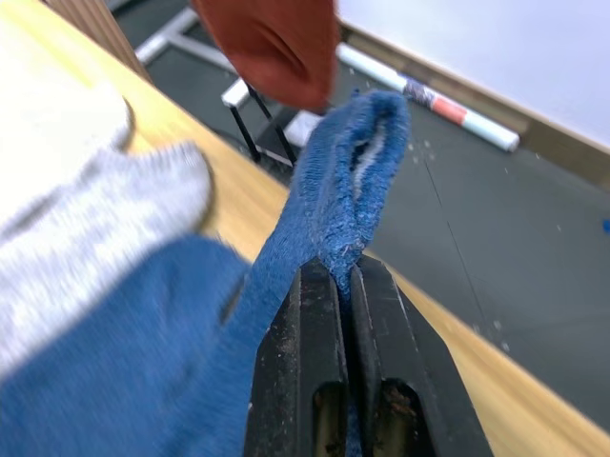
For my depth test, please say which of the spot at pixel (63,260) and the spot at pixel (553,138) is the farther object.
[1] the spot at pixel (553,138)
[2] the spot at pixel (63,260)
1
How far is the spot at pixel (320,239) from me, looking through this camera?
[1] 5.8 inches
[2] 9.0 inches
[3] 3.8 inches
3
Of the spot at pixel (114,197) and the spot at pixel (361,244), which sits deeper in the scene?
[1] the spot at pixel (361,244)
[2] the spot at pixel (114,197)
2
